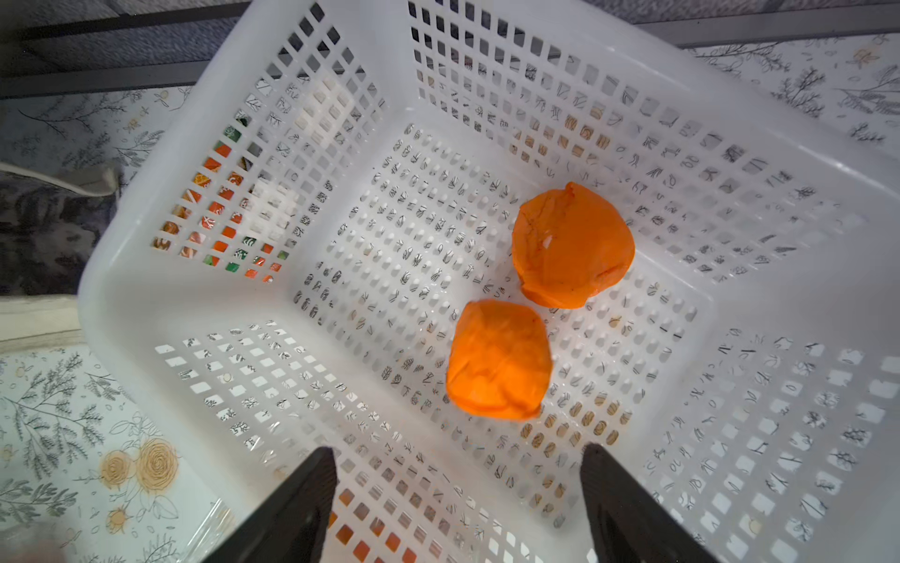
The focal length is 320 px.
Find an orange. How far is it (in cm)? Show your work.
Pixel: (573, 241)
Opposite edges: (519, 278), (617, 211)
Apparent size = √((617 − 519)² + (278 − 211)²) = 119 px
Real size ≈ 6.6 cm
Distance = focal length × real size ÷ apparent size = 320 × 6.6 ÷ 119 = 17.7 cm
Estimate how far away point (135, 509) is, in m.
0.267
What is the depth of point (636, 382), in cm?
21.8
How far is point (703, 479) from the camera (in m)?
0.173
